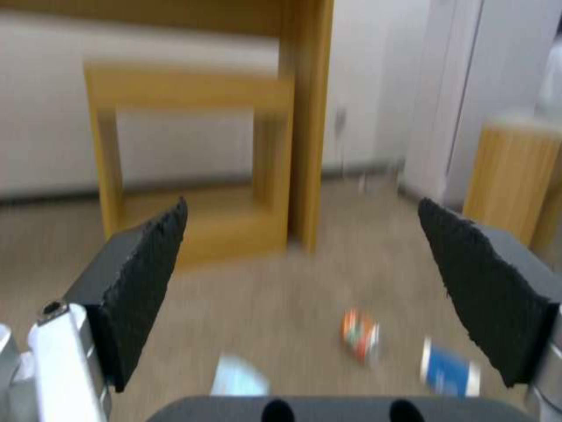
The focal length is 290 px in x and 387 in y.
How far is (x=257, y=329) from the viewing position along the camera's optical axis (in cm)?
74.5

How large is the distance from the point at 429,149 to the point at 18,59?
72.09 inches

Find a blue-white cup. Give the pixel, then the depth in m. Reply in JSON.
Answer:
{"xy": [448, 369], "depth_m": 0.619}

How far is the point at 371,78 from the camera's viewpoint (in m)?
1.709

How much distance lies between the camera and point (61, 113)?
46.75 inches

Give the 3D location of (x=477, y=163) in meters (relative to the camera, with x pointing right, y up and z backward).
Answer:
(0.776, 0.143, -1.086)

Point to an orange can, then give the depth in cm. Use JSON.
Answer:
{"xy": [360, 335], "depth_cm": 69.0}

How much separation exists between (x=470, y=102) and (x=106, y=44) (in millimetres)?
1625

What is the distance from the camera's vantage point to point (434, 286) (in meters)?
0.952

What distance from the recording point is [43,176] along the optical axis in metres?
1.212

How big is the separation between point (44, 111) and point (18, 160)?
18.8 cm

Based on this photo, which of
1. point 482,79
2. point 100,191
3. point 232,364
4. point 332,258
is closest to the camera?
point 232,364

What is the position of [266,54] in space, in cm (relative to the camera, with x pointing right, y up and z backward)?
(-7.0, 61.2, -144.9)

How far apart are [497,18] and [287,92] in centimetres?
101.2

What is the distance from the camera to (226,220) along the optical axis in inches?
39.94

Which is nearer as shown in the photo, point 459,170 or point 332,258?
point 332,258

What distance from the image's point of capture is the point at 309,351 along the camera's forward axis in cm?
69.9

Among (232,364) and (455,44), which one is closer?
(232,364)

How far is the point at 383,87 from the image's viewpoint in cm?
176.2
